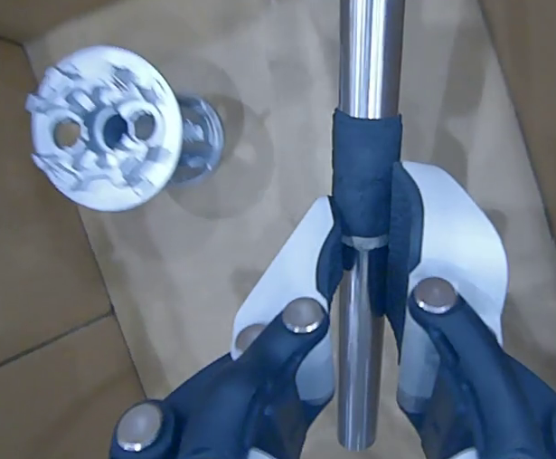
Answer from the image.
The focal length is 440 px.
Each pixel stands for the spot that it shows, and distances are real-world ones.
The segment joining the point at x=233, y=22 and the point at x=189, y=190 has a length of 8 centimetres.
The segment joining the point at x=12, y=304 and the point at x=100, y=89 has a length of 10 centimetres.
The segment joining the point at x=0, y=245 and the point at x=195, y=339 has a length of 9 centimetres.
